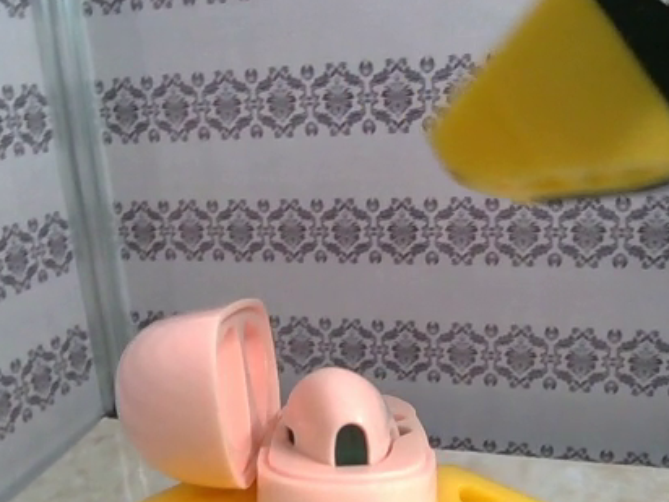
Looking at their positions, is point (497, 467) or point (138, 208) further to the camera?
point (138, 208)

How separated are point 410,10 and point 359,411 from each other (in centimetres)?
58.2

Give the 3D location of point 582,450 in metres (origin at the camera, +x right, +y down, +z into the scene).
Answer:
(0.260, 0.210, 0.659)

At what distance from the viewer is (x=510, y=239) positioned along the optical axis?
0.624 metres

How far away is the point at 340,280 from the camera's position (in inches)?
26.99

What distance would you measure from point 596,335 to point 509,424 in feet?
0.442

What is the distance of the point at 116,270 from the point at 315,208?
0.260m

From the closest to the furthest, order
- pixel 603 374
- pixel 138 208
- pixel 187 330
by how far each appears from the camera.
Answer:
pixel 187 330 → pixel 603 374 → pixel 138 208

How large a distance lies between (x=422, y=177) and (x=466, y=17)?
0.501ft

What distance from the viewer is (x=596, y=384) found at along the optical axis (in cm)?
63.7

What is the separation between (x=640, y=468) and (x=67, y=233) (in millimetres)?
637

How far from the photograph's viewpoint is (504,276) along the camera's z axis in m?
0.636

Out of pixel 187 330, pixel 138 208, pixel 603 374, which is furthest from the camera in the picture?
pixel 138 208

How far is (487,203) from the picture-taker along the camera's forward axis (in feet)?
2.039

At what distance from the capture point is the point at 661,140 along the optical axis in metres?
0.146

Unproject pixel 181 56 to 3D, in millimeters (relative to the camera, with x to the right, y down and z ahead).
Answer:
(-158, -201, 667)

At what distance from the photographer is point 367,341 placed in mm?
695

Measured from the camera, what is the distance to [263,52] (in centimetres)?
64.3

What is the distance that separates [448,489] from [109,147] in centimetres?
70.8

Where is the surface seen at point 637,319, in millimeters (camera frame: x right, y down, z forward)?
(293, 66, 610)

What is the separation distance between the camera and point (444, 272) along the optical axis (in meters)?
0.651

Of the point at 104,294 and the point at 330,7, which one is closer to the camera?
the point at 330,7

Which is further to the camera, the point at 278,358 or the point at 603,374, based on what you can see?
the point at 278,358
